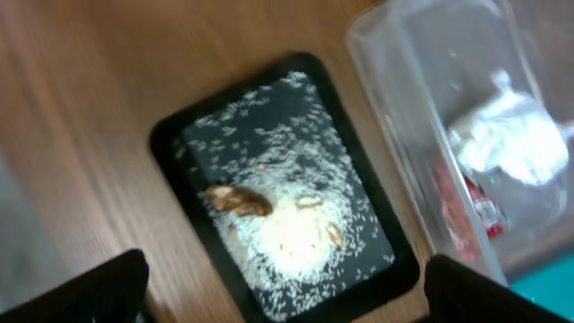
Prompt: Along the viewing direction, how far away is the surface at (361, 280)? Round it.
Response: About 34 centimeters.

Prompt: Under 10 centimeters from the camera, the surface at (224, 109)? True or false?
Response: False.

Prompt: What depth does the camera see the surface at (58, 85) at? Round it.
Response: It's about 30 centimeters away.

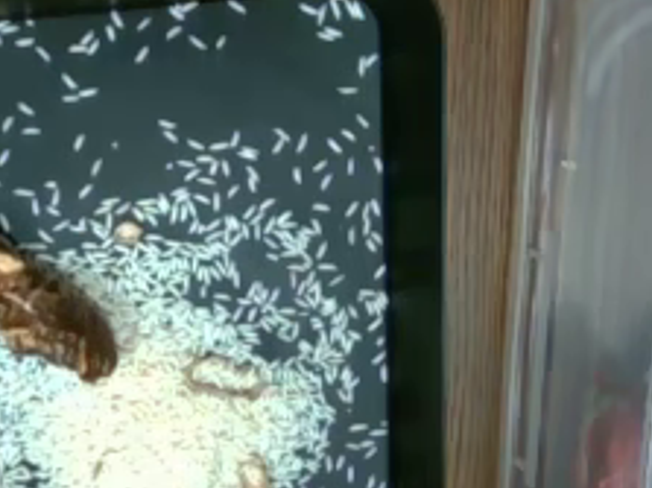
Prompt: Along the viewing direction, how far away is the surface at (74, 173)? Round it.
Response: About 32 centimeters.

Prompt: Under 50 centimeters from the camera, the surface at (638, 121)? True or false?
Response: True.

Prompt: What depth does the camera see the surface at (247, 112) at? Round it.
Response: It's about 33 centimeters away.

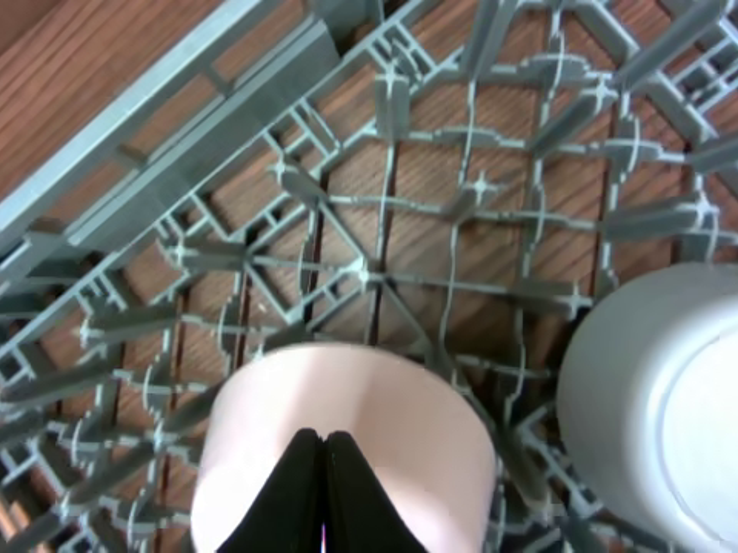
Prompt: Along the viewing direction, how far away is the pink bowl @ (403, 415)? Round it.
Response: About 16 centimeters.

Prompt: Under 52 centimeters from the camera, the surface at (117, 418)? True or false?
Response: True.

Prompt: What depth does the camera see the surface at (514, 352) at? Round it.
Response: It's about 25 centimeters away.

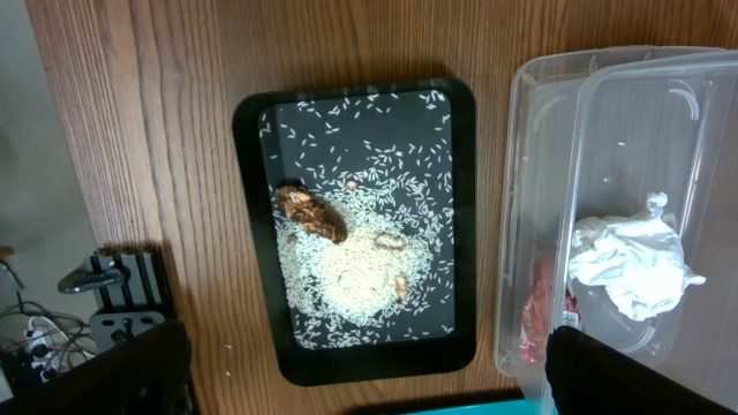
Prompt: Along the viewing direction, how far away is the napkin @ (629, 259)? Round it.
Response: About 32 centimeters.

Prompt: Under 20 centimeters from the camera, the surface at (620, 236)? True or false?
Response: False.

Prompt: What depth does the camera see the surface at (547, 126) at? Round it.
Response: It's about 31 centimeters away.

